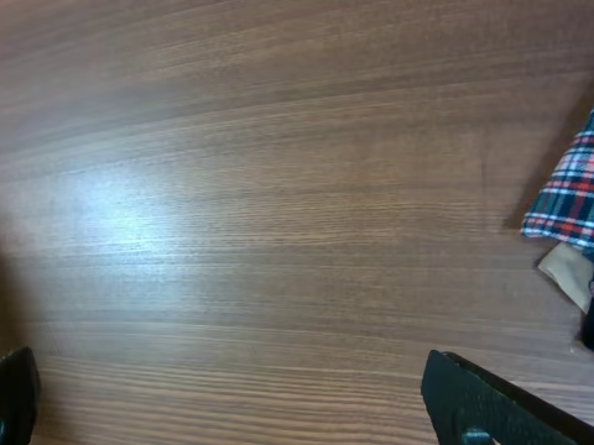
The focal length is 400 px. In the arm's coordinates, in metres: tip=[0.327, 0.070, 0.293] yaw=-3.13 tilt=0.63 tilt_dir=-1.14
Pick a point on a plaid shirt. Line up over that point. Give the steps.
Plaid shirt: at (583, 214)
Spot straight below the gripper: (331, 302)
Error right in the image ≈ 0.193 m
Error up in the image ≈ 0.071 m
Image right, in the arm's axes = (cos(yaw), sin(yaw)) = (cos(-3.13), sin(-3.13)) = (-1.000, -0.012)
Image up, in the arm's axes = (-sin(yaw), cos(yaw)) = (0.012, -1.000)
Move = error right × image right + error up × image up = 0.193 × (-1.000, -0.012) + 0.071 × (0.012, -1.000) = (-0.192, -0.073) m
New position = tip + move = (0.327, 0.070) + (-0.192, -0.073) = (0.135, -0.003) m
Distance to move = √((-0.192)² + (-0.073)²) = 0.205 m
Lined up before the move (within 0.02 m)? 0.205 ≥ 0.02, so no
